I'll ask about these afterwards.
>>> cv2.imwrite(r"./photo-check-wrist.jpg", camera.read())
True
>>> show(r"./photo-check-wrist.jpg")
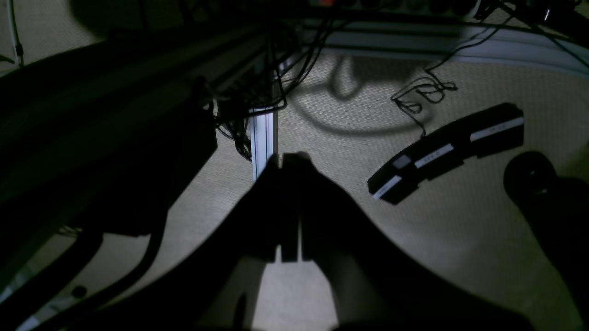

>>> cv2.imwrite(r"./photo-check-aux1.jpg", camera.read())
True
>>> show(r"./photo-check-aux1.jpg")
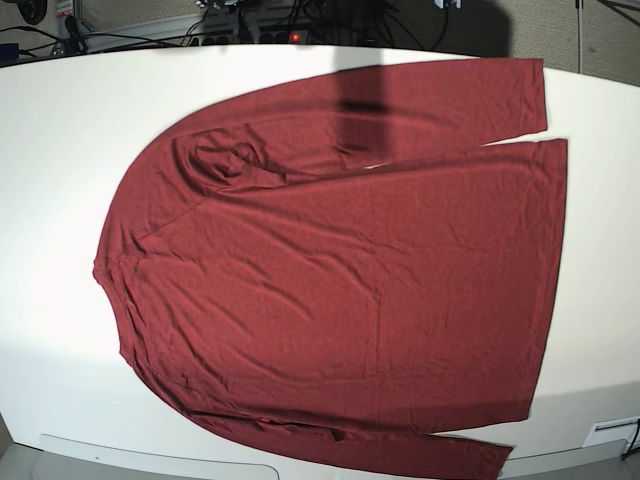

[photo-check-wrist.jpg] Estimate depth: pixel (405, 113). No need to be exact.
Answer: Approx. 515 mm
